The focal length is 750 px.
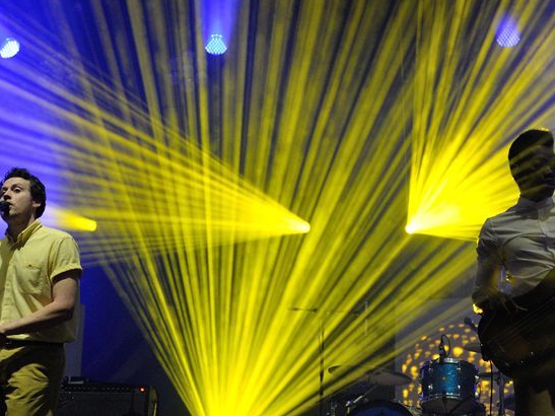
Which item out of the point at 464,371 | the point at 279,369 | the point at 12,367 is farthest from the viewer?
the point at 279,369

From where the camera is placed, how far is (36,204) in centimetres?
349

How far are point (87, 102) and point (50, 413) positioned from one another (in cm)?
528

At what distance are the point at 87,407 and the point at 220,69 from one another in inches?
156

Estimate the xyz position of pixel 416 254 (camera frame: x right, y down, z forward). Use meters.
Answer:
(1.47, 0.49, 7.92)

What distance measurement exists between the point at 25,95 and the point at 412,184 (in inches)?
164

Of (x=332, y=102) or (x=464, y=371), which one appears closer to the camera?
(x=464, y=371)

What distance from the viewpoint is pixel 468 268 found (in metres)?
7.80

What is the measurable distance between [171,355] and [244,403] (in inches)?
35.7

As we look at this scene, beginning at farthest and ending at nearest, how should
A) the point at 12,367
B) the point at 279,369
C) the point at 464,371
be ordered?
1. the point at 279,369
2. the point at 464,371
3. the point at 12,367

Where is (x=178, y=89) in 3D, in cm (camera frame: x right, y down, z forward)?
(-108, -128, 807)

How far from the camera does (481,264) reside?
332 cm

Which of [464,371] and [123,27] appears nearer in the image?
[464,371]

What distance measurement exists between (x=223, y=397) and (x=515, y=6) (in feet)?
16.0

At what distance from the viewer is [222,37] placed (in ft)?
26.1

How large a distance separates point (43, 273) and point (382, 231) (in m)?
5.18

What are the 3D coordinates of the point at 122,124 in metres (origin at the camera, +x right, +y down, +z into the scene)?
(-1.66, -0.90, 7.96)

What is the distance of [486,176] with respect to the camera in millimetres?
7576

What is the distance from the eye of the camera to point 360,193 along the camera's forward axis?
799 centimetres

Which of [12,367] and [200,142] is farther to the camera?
[200,142]

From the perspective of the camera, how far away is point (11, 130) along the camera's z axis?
7730mm

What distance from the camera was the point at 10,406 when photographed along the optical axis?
300 cm

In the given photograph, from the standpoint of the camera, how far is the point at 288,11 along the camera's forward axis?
7653 mm
